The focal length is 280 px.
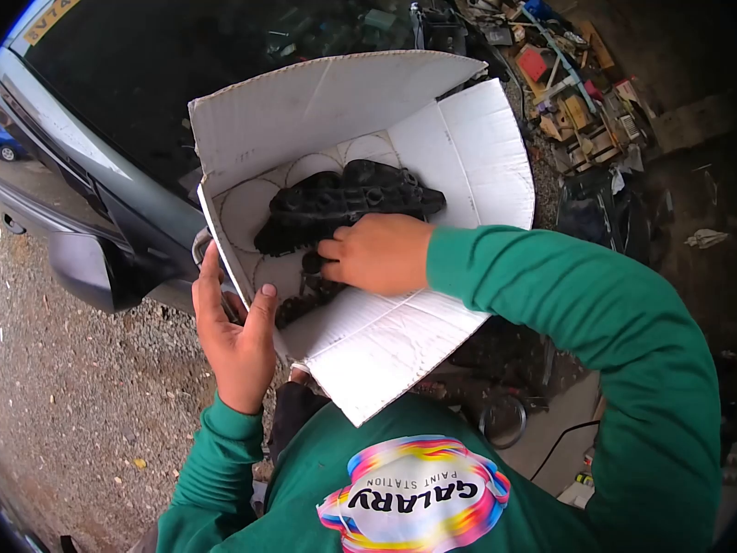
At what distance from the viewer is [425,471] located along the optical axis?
0.24 metres

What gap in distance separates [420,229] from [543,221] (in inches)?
86.00

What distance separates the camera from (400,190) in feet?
1.34

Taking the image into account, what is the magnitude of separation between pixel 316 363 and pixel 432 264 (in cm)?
15.4

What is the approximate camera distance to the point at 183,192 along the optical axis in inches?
11.89

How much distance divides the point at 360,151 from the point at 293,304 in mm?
268

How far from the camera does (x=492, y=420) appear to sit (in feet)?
5.20

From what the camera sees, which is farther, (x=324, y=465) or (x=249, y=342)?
(x=324, y=465)

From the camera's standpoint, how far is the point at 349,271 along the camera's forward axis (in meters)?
0.32

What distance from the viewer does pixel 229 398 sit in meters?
0.24

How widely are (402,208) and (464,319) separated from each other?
0.651 feet

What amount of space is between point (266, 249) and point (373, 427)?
0.879 feet

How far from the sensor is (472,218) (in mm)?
409

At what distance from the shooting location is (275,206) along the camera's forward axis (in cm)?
33.3

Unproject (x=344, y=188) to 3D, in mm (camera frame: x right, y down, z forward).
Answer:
(-34, -126, 394)

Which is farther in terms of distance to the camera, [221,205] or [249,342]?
[221,205]

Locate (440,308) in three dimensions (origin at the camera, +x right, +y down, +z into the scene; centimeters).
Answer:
(7.9, 3.5, 30.4)

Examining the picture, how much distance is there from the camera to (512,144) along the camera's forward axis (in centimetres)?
28.8

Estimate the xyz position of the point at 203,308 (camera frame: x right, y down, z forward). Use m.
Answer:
(-0.160, 0.030, 0.242)

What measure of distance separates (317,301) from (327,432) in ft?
0.62

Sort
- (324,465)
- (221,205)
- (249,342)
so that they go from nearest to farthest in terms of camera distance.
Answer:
(249,342), (324,465), (221,205)

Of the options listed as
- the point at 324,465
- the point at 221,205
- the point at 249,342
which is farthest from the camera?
the point at 221,205
